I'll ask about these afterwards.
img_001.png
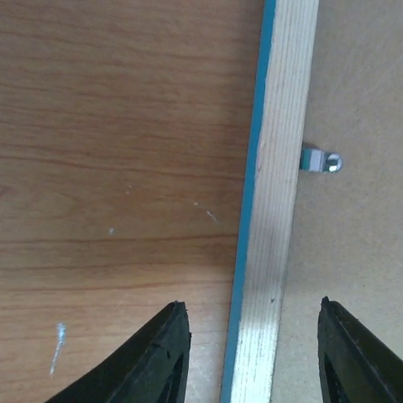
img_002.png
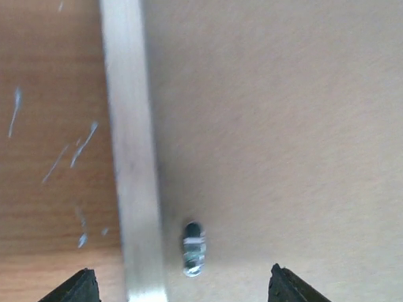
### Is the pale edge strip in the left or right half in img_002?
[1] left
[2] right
[1] left

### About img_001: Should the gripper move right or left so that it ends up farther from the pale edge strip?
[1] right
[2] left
[2] left

